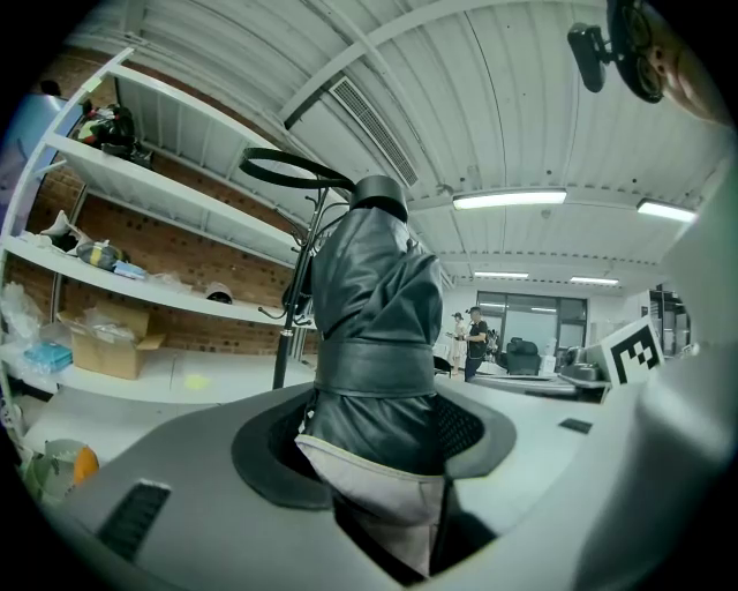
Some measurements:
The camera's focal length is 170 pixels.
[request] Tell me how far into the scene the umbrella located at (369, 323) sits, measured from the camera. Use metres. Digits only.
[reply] 0.075
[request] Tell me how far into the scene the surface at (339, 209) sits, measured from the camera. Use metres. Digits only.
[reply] 1.236
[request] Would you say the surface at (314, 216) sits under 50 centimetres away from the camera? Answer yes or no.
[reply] no
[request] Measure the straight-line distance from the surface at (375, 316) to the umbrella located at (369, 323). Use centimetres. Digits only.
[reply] 0.4
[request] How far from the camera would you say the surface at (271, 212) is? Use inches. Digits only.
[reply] 51.6
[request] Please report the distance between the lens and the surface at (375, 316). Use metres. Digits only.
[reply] 0.075
